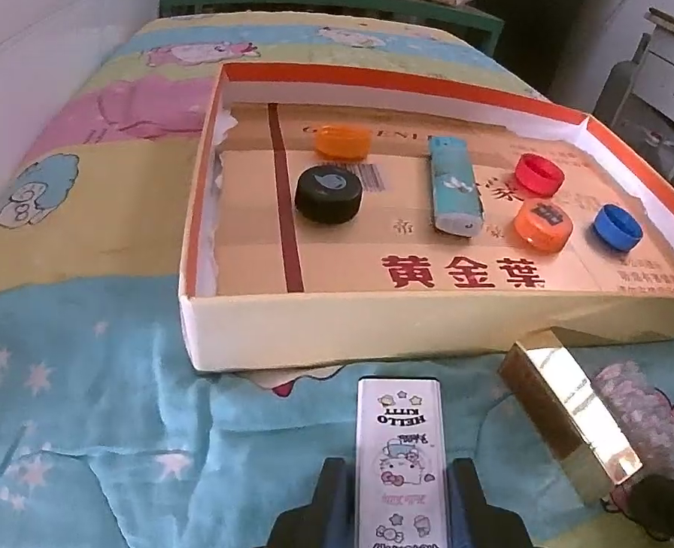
Input: Along the viewing direction, how far away is the point at (543, 4), in cm?
Output: Looks like 179.3 cm.
Input: Which is further off, the point at (83, 69) or the point at (480, 324)?
Output: The point at (83, 69) is the farther one.
Input: If I'm looking through this camera, how far away is the point at (394, 440), in cm?
Output: That's 11.8 cm.
Input: What's farther from the viewpoint: the point at (304, 132) or the point at (475, 117)?
Output: the point at (475, 117)
Input: Please tell me the depth of the point at (288, 245) as seen from the camera. In cm, please.
Output: The depth is 18.9 cm.
